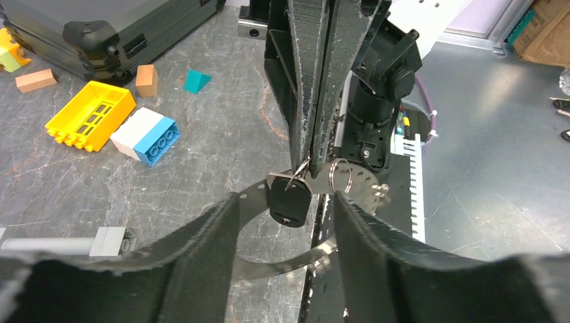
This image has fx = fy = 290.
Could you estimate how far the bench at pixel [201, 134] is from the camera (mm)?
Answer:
430 mm
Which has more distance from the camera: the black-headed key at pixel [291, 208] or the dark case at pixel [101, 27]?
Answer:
the dark case
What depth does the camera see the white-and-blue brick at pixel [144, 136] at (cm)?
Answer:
38.4 cm
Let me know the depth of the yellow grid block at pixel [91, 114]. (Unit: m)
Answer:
0.437 m
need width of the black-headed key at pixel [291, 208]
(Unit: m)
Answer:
0.022 m
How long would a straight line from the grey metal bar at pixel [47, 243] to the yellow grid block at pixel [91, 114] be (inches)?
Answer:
8.2 in
